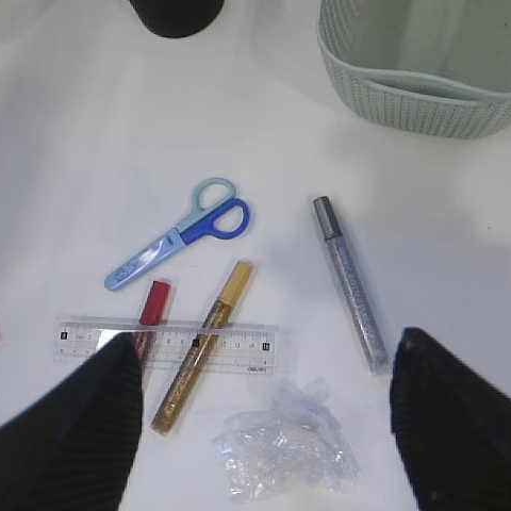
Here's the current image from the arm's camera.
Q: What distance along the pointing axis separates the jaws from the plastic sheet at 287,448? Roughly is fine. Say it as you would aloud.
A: One hundred fifty-nine millimetres.
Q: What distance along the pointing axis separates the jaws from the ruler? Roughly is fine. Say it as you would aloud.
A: Two hundred eleven millimetres.
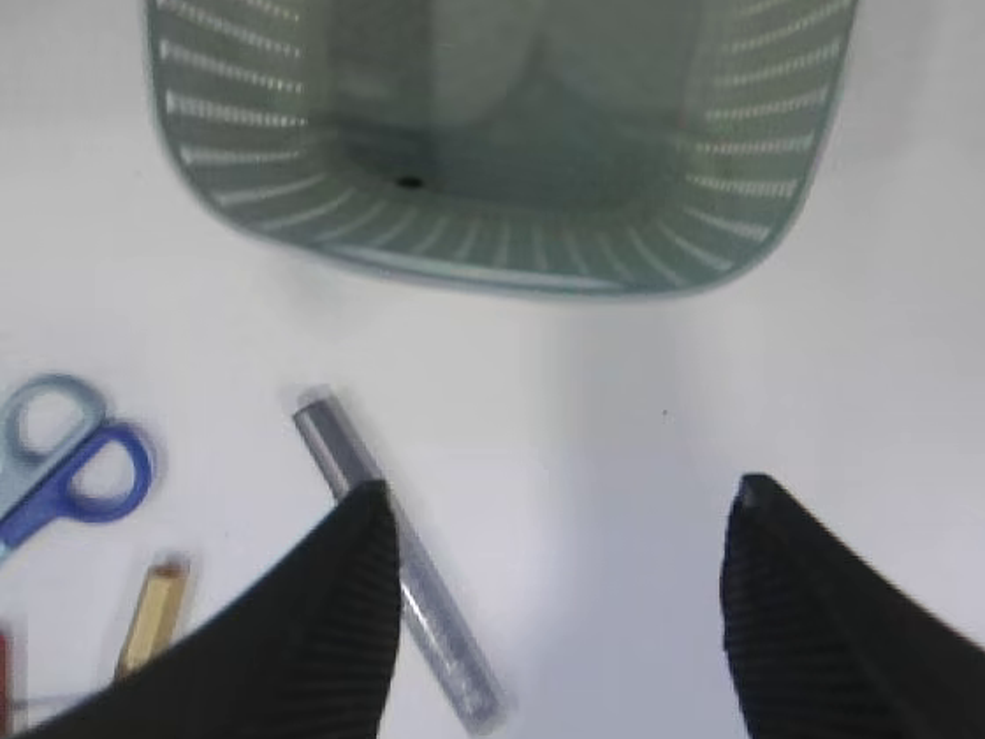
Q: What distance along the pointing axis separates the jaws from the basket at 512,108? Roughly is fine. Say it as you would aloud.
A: One hundred eighty-four millimetres.
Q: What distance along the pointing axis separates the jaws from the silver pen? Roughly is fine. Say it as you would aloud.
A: One hundred twenty-five millimetres.
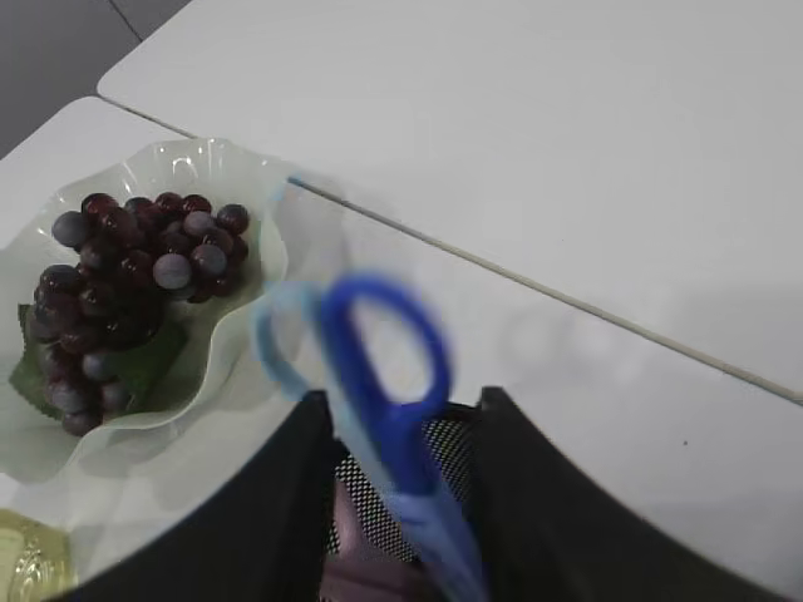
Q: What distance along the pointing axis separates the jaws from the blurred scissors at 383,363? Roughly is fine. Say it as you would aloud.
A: One hundred sixty-eight millimetres.
